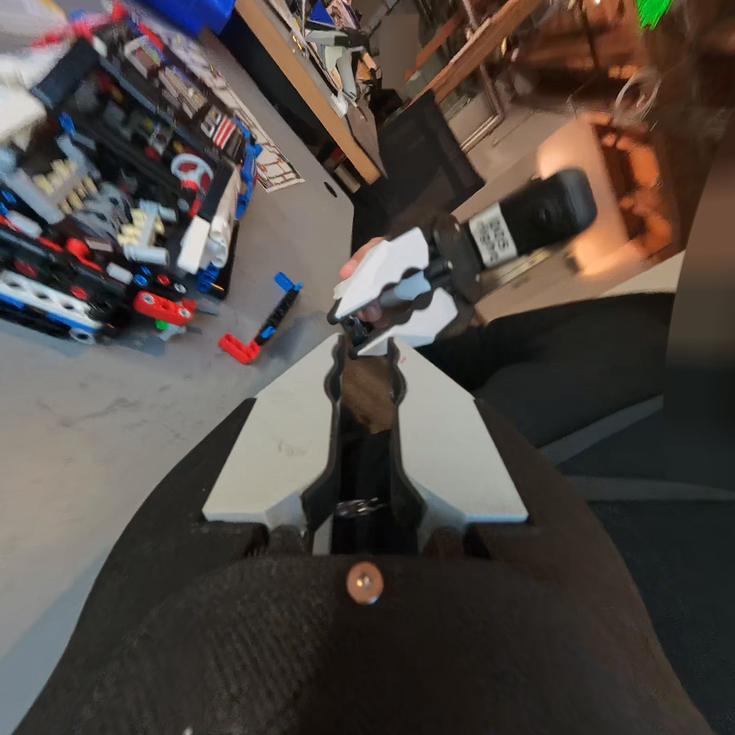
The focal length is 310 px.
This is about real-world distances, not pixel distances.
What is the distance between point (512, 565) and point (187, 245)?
18.7 cm

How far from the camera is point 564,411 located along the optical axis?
23.0 cm

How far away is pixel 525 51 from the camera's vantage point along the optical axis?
196.33 inches

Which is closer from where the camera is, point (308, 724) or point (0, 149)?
point (308, 724)

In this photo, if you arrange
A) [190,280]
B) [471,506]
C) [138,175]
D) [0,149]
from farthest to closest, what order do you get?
[190,280], [138,175], [0,149], [471,506]

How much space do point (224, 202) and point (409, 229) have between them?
12.0cm

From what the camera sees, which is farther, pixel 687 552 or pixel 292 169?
pixel 292 169

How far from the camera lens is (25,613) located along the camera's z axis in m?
0.09

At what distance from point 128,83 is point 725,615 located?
0.37m

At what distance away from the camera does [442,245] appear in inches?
8.71

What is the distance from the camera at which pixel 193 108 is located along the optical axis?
0.18 metres

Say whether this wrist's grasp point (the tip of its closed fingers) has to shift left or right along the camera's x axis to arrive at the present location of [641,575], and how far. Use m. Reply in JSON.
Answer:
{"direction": "right", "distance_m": 0.140}

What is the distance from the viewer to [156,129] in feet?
0.63

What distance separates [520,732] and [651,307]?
35.5 centimetres

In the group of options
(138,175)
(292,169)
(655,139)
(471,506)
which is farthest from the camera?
(655,139)

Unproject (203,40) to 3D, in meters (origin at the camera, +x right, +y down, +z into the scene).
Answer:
(-0.240, -0.479, 0.451)

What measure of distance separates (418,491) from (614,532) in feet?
0.58

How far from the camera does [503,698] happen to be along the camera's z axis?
0.04 m

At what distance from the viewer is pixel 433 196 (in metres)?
1.34

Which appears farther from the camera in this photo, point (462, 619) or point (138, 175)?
point (138, 175)

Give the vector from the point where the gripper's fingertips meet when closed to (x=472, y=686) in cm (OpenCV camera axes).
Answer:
(1.4, 5.6, -11.2)

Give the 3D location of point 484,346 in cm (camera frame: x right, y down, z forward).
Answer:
(14.9, -2.7, 39.2)

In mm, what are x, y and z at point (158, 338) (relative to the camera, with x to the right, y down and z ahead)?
(-116, -16, 171)

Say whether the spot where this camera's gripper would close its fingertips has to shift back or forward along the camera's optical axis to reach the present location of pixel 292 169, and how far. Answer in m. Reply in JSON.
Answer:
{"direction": "forward", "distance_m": 0.323}

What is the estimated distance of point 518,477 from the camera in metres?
0.07

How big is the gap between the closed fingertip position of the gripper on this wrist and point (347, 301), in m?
0.02

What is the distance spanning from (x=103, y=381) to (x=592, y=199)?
278mm
